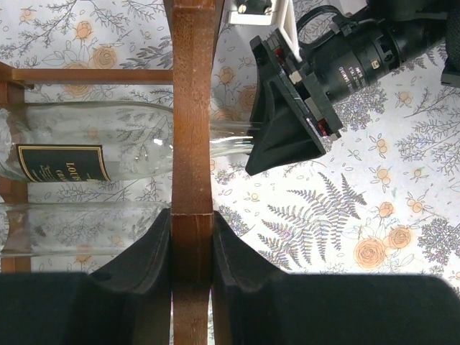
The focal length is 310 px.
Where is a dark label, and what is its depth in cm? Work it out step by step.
Pixel: (54, 163)
Edges: (20, 163), (103, 163)
Span in pixels = 103 - 20 = 83 px
True span ≈ 7.2 cm
Distance = focal length × true span / span in pixels = 310 × 7.2 / 83 = 26.9 cm
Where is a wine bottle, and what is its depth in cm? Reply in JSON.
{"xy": [75, 141], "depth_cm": 27.1}
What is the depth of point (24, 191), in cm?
36.2
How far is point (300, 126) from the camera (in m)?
0.278
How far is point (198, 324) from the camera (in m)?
0.122
